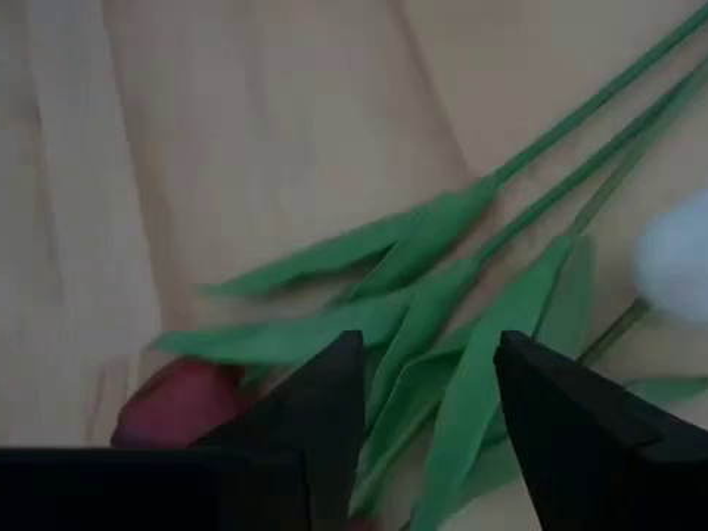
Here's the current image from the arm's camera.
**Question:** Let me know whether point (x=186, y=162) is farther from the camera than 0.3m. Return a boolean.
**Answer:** false

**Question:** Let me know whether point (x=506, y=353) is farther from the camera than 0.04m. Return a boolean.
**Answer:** true

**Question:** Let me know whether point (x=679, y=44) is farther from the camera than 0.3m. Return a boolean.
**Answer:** false

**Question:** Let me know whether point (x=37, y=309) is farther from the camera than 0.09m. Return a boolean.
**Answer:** true

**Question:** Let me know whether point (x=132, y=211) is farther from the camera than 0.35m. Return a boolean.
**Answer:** false

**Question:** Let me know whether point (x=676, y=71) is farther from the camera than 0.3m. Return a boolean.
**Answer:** false

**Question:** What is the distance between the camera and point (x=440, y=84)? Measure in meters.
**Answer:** It's about 0.184m away.

